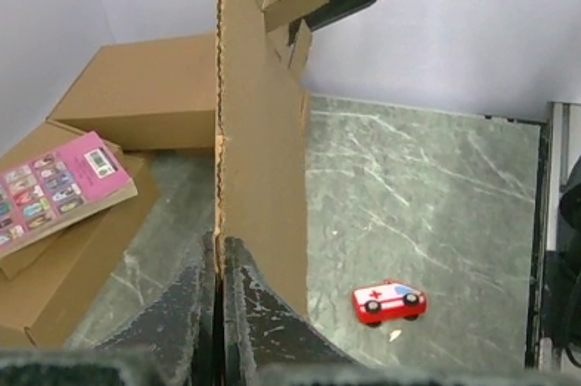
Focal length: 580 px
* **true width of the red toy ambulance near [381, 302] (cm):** 3.8
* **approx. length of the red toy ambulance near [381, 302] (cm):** 7.1
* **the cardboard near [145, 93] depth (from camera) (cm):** 74.9
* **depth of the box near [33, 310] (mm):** 582
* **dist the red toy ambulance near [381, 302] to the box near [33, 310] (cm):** 35.1
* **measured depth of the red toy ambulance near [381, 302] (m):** 0.582
